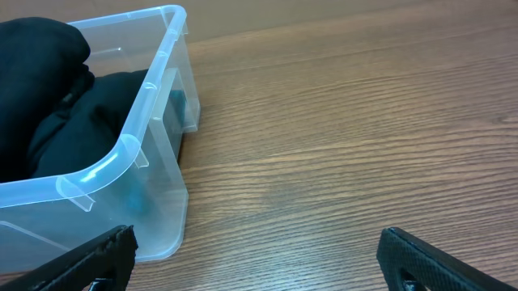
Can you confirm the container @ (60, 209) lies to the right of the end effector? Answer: No
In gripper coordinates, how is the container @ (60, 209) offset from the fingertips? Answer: 11.9 cm left; 3.0 cm down; 5.4 cm forward
